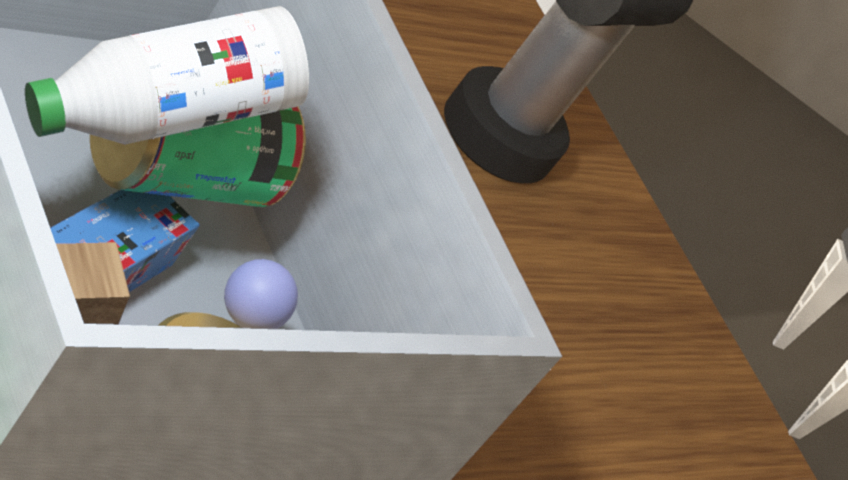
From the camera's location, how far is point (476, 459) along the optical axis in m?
1.254

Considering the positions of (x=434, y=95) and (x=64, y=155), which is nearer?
(x=64, y=155)

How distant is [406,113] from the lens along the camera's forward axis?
1176mm

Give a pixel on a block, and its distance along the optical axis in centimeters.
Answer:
(96, 280), 107.0 centimeters

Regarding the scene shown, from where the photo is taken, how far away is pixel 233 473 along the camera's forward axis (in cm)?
104.4

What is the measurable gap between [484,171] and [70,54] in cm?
32.9

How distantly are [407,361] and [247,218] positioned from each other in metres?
0.297

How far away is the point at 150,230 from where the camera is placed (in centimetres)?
116.9

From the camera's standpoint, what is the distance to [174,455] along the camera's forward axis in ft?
3.300

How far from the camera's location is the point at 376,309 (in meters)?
1.189

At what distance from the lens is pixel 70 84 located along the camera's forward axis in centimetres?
107.2

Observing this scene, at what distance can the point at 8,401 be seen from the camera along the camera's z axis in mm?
932

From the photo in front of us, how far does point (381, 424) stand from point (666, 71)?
8.304 feet

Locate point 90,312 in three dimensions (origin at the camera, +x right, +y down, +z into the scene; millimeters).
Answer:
(-179, 39, 1073)

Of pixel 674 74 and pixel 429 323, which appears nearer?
pixel 429 323

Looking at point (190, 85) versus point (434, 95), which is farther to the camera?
point (434, 95)

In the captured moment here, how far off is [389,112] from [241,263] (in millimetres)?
146

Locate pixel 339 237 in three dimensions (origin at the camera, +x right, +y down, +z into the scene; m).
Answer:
(-0.052, -0.002, 1.222)
